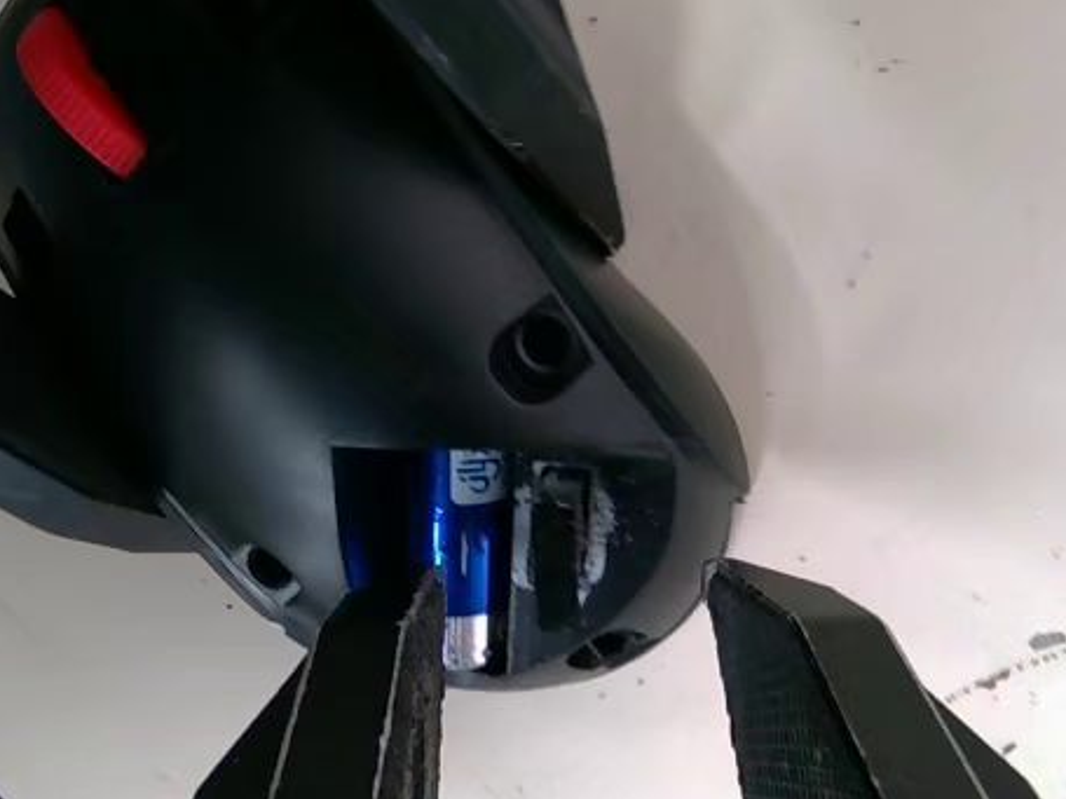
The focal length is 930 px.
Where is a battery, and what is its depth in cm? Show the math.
Position in the image: (467, 523)
Edges: (425, 560), (509, 560)
Span in the image = 509 - 425 = 84 px
Real span ≈ 1.1 cm
Distance = focal length · real span / span in the image = 930 · 1.1 / 84 = 12.2 cm
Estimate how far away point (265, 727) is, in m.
0.069
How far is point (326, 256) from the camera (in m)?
0.093
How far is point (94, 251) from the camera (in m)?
0.101
